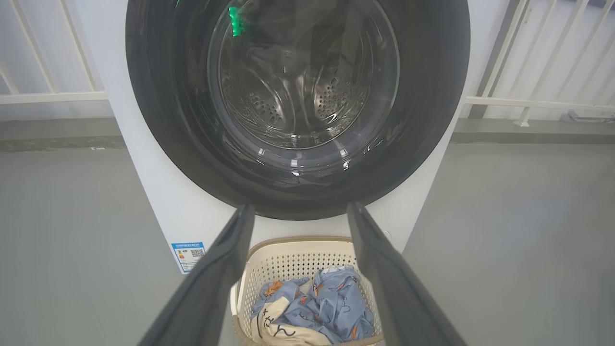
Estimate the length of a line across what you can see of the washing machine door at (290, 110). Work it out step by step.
True size ≈ 46.6 cm
Endpoints: (140, 110), (454, 110)
Apparent size = 454 − 140 = 314 px
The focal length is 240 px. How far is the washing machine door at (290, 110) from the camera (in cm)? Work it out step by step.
Distance from the camera = focal length × true size / apparent size = 240 × 46.6 / 314 = 35.6 cm
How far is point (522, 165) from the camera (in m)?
1.151
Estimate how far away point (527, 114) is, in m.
1.347
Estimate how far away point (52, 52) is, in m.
0.896
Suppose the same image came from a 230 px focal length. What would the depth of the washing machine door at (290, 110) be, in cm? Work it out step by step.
Distance from the camera = focal length × true size / apparent size = 230 × 46.6 / 314 = 34.1 cm
